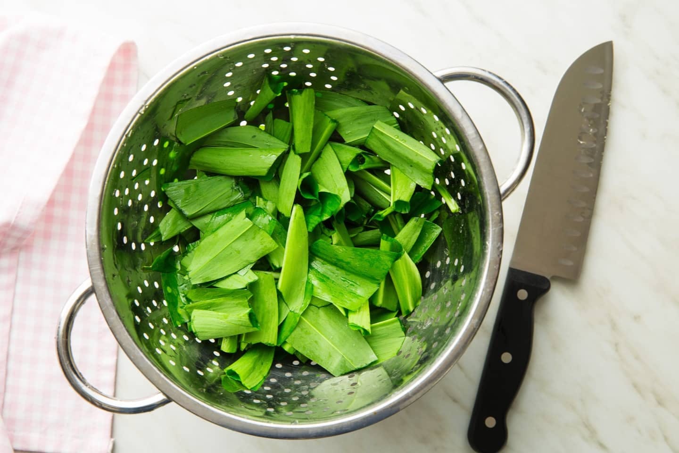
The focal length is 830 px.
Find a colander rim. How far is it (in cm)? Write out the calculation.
Location: (476, 297)
Edge pixels: (136, 94), (452, 365)
Span in pixels = sqrt((452 - 136)**2 + (365 - 94)**2) = 416 px
Physical span ~ 24.9 cm
Distance = focal length * physical span / span in pixels = 830 * 24.9 / 416 = 49.7 cm
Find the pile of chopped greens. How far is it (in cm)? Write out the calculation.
Location: (298, 230)
Edge pixels: (227, 388), (355, 100)
Span in pixels = sqrt((355 - 227)**2 + (388 - 100)**2) = 315 px
Physical span ~ 21.5 cm
Distance = focal length * physical span / span in pixels = 830 * 21.5 / 315 = 56.7 cm
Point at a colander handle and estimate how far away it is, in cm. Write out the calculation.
Location: (75, 372)
Edge pixels: (62, 310), (126, 413)
Span in pixels = sqrt((126 - 62)**2 + (413 - 310)**2) = 121 px
Physical span ~ 7.5 cm
Distance = focal length * physical span / span in pixels = 830 * 7.5 / 121 = 51.4 cm
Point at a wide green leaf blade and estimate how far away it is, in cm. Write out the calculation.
Location: (294, 261)
Edge pixels: (292, 310), (297, 204)
Span in pixels = sqrt((297 - 292)**2 + (310 - 204)**2) = 106 px
Physical span ~ 7.1 cm
Distance = focal length * physical span / span in pixels = 830 * 7.1 / 106 = 55.6 cm
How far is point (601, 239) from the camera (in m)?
0.64
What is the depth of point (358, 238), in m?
0.58
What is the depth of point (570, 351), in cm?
63.2
